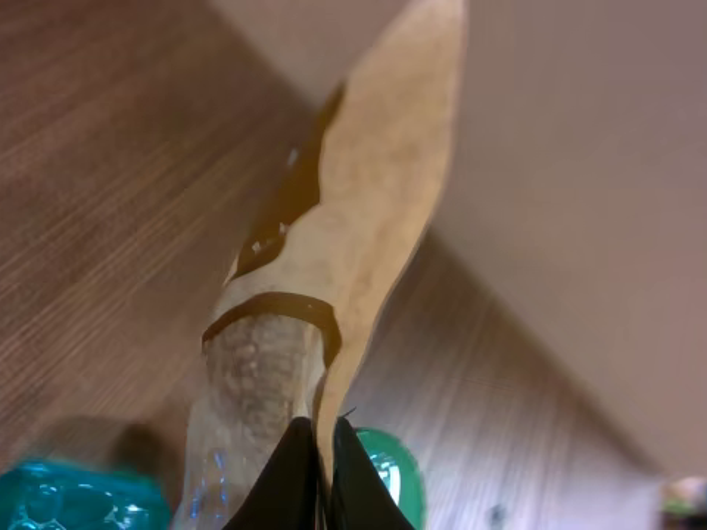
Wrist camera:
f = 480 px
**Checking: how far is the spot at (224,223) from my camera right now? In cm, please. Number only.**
31.2

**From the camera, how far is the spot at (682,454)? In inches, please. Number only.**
18.4

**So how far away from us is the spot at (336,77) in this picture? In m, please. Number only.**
0.368

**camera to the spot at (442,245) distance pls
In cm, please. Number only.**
42.5

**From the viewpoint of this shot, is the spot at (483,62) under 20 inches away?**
yes

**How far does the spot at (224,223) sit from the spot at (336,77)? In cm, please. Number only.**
14.8

